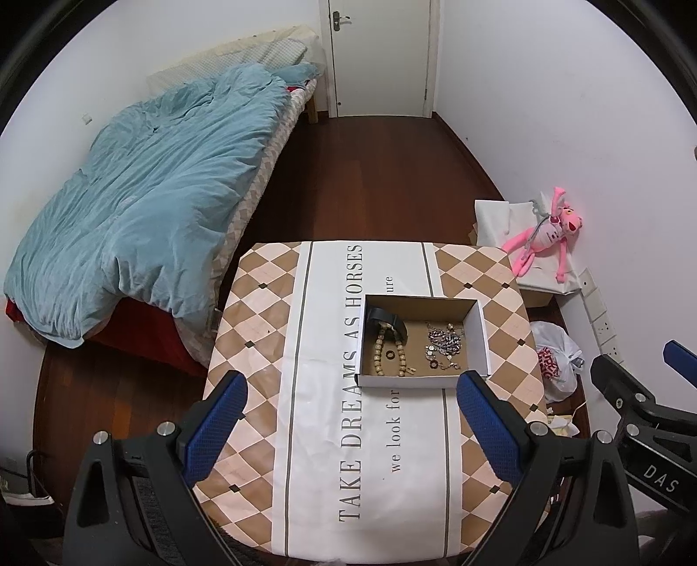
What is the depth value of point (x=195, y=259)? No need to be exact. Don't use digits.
Forty-two centimetres
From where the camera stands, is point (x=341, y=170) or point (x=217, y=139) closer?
Point (x=217, y=139)
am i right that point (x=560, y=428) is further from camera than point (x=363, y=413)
Yes
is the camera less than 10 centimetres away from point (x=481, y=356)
No
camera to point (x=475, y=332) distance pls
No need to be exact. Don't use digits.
Thirty-six centimetres
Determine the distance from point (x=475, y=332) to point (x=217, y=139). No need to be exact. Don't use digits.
Eighty-two centimetres
